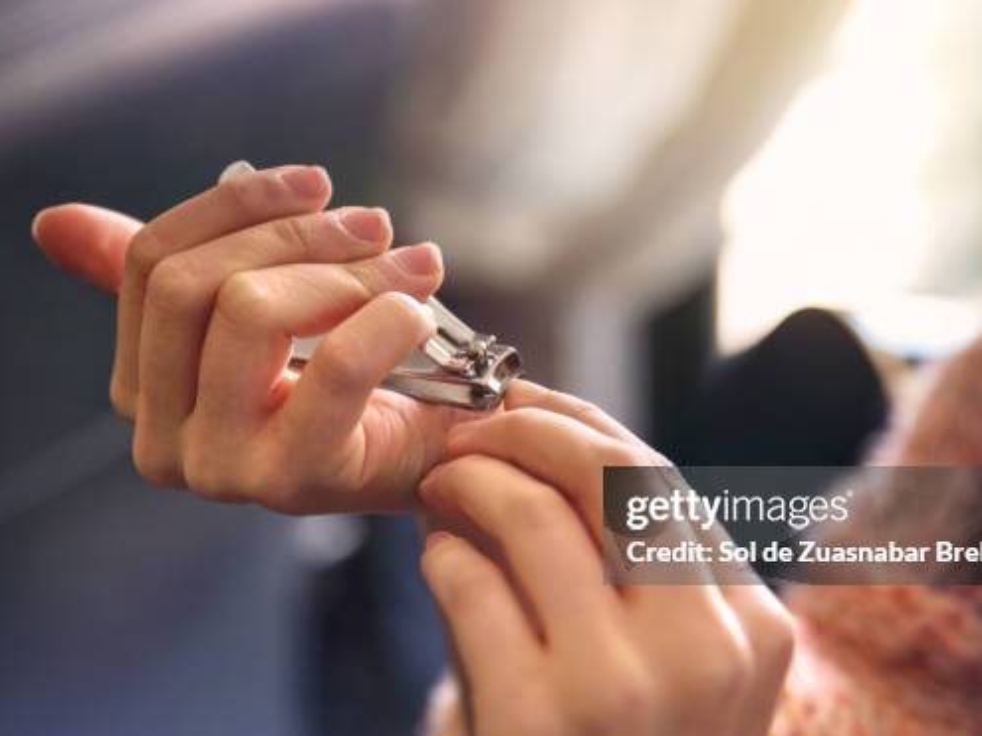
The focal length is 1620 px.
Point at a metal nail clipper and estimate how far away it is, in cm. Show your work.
Position in the image: (439, 360)
Edges: (221, 181), (502, 395)
Size in pixels = sqrt((502 - 221)^2 + (395 - 181)^2) = 353 px
True size: about 7.8 cm
Distance from the camera = focal length * true size / size in pixels = 1620 * 7.8 / 353 = 35.8 cm
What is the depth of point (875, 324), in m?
0.408
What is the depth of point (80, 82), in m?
0.448
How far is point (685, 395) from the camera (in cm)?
41.4
